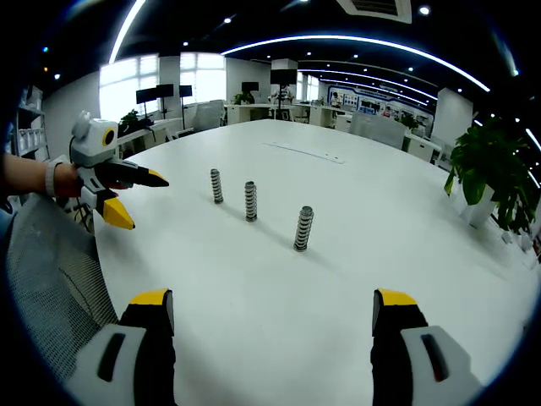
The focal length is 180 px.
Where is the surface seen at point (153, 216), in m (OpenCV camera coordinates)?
(-0.207, 0.014, 0.254)

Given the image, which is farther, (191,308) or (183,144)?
(183,144)

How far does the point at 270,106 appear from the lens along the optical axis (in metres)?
3.478

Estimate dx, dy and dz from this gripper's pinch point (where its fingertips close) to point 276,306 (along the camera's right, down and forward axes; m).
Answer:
(-0.001, 0.033, 0.027)

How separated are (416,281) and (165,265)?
1.057 feet

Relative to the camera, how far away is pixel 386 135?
106.9 cm

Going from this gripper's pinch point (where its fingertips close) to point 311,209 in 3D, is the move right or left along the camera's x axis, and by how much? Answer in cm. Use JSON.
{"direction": "right", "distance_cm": 3.5}

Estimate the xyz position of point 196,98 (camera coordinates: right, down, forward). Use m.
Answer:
(-2.202, -3.128, 3.974)

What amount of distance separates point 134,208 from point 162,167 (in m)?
0.213

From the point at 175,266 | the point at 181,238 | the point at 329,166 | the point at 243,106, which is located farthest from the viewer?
the point at 243,106

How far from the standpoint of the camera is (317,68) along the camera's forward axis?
17.034 feet

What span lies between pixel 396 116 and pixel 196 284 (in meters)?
8.022

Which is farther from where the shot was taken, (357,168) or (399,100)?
(399,100)

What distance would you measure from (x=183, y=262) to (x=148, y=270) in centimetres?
5.0

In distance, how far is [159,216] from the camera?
0.834 feet

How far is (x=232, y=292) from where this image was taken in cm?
16.4

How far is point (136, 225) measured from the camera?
0.233m

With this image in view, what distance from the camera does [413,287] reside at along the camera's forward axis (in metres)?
0.155

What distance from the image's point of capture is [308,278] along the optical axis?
0.180 meters

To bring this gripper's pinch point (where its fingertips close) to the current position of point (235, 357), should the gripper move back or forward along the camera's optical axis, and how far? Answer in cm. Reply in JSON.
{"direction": "back", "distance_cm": 1.8}

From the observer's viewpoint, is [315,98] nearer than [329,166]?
No

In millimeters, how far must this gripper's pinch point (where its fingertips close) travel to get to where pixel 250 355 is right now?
68

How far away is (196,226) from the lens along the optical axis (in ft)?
0.795

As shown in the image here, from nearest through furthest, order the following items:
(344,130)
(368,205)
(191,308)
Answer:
(191,308)
(368,205)
(344,130)

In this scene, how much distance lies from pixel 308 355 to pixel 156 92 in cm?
502.2

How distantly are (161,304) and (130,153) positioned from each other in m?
4.237

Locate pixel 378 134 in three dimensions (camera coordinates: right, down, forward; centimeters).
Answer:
(79.9, -56.5, 110.4)
